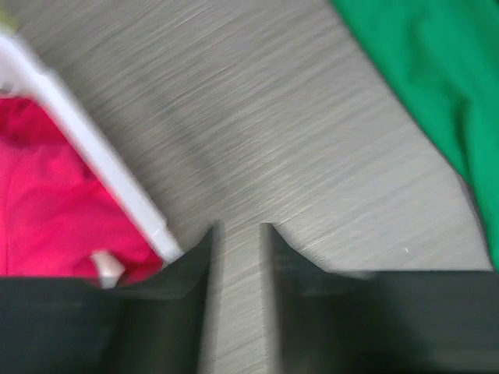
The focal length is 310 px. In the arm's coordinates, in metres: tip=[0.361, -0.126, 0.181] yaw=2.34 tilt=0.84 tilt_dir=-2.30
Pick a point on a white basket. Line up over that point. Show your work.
White basket: at (25, 75)
Spot straight below the gripper: (257, 199)
Error right in the image ≈ -0.161 m
Error up in the image ≈ 0.096 m
Image right, in the arm's axes = (cos(yaw), sin(yaw)) = (cos(2.34), sin(2.34)) = (-0.696, 0.718)
Image up, in the arm's axes = (-sin(yaw), cos(yaw)) = (-0.718, -0.696)
Move = error right × image right + error up × image up = -0.161 × (-0.696, 0.718) + 0.096 × (-0.718, -0.696) = (0.043, -0.182) m
Goal = tip + move = (0.361, -0.126) + (0.043, -0.182) = (0.404, -0.308) m
Length of the move = √(0.043² + (-0.182)²) = 0.187 m
Lined up before the move (within 0.02 m)? 0.187 ≥ 0.02, so no
